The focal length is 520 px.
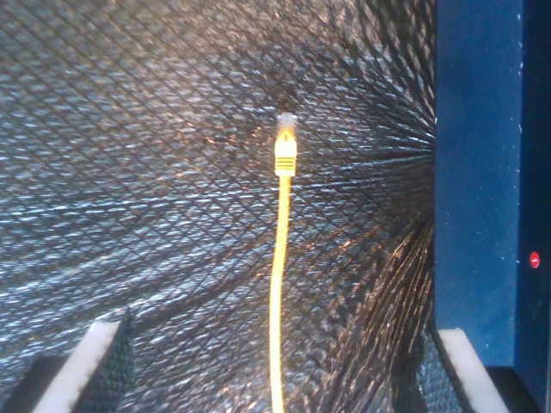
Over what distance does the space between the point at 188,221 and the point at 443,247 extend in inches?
6.91

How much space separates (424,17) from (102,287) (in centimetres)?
25.3

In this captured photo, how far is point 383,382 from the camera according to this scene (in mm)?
325

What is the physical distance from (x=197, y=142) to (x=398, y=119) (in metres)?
0.124

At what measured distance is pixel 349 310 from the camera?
0.324 m

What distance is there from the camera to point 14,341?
313 mm

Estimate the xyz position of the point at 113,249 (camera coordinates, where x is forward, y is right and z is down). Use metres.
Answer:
(0.314, -0.101, 0.027)

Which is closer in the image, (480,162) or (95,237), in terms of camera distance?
(95,237)

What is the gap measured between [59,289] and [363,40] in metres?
0.235

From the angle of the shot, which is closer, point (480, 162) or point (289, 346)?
point (289, 346)

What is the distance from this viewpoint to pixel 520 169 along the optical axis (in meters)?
0.364

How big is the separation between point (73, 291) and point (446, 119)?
10.35 inches

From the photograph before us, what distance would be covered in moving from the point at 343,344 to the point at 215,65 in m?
0.186

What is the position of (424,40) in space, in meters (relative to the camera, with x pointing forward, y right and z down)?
(0.322, 0.087, -0.100)

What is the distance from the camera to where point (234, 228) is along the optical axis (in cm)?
31.9

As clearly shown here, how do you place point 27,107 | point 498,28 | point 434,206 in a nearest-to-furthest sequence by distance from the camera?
point 27,107 → point 434,206 → point 498,28

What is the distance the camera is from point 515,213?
0.368 m

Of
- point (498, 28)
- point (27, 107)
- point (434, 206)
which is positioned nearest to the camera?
point (27, 107)

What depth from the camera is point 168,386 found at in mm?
320

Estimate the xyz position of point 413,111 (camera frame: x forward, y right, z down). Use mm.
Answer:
(326, 81, -58)

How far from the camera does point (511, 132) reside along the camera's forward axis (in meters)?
0.364

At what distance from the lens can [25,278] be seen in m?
0.312

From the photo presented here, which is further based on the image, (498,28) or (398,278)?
(498,28)
